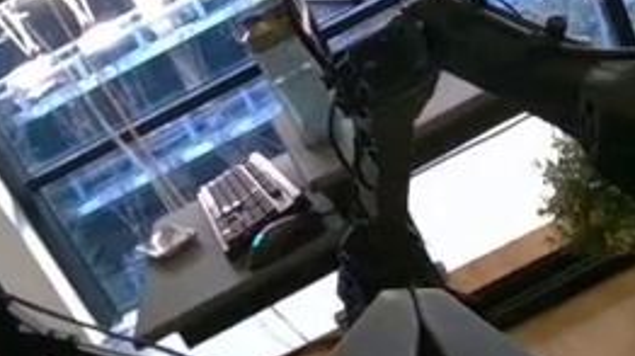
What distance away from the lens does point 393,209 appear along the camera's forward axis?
73.0 centimetres

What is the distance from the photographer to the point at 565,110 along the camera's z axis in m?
0.480

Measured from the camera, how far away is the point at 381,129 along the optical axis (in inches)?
24.97

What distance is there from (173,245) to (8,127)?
2381 millimetres

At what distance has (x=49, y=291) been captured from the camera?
3.516m

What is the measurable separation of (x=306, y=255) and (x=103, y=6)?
261.9 centimetres

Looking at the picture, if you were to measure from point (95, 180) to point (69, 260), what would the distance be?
40.2 cm

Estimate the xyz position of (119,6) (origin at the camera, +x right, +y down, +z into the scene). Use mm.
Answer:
(-847, -742, 3424)

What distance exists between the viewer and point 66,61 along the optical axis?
345.5 cm

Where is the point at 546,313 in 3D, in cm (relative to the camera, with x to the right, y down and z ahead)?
(24.0, 14.2, 81.2)

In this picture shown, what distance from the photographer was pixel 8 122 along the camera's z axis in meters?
3.498

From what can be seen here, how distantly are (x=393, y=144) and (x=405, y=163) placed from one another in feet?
0.111

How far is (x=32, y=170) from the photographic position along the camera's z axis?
3.555 m

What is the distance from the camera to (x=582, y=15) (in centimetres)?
338.8

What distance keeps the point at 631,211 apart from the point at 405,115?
20.6cm

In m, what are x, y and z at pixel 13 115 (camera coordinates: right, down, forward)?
(-1.331, -0.276, 3.495)

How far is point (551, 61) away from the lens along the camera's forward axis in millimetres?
489
